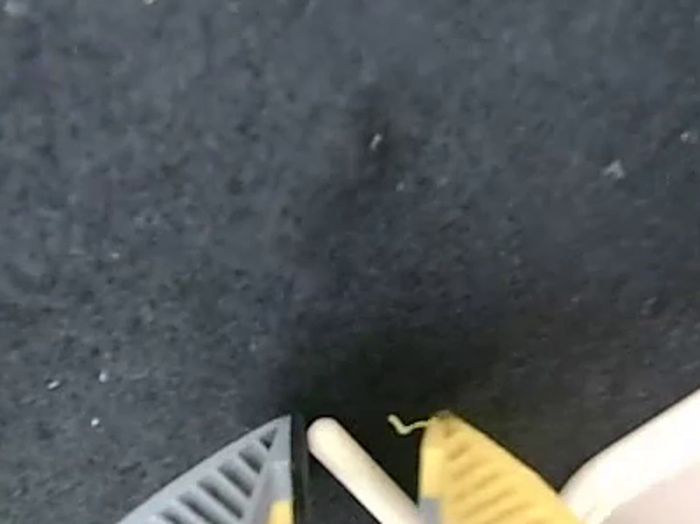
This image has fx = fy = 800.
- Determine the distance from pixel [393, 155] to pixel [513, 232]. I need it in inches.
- Approximately 0.7 in.
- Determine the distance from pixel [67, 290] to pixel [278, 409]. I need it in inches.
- Approximately 1.4 in.
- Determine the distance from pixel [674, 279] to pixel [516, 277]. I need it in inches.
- Approximately 0.8 in.
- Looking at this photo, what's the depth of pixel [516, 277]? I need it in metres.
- Approximately 0.106 m.
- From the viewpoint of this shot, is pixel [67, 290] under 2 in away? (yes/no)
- No.
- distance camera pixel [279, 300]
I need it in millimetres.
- Approximately 109 mm.
